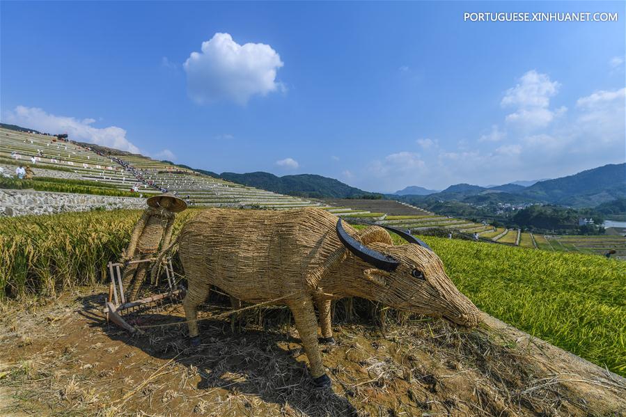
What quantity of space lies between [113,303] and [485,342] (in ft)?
15.7

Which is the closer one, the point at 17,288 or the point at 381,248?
the point at 381,248

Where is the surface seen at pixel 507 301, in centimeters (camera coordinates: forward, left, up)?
(319, -259, -124)

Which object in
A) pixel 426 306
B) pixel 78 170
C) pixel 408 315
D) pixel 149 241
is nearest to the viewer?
pixel 426 306

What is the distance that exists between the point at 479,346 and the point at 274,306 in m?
2.25

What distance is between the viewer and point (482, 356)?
8.01 feet

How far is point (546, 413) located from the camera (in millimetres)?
1910

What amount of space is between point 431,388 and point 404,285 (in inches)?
45.3

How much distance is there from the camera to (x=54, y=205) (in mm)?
11219

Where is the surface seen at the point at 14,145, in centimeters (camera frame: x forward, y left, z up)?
(3209, 3996, 848)

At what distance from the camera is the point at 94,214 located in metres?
8.84

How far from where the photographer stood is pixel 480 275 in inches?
167

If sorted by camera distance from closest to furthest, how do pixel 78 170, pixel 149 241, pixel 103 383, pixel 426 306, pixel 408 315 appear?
pixel 426 306 < pixel 103 383 < pixel 408 315 < pixel 149 241 < pixel 78 170

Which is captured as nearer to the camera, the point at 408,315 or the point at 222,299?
the point at 408,315

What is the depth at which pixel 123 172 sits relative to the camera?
1332 inches

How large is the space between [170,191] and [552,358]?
1233 inches

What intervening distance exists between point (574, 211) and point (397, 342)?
114 m

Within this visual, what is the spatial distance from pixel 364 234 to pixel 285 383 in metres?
1.66

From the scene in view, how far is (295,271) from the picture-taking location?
7.37ft

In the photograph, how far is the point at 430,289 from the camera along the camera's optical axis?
1896 millimetres

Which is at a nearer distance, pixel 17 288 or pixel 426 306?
pixel 426 306

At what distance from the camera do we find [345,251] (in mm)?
2189

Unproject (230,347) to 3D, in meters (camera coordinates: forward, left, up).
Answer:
(2.88, 0.99, -1.67)
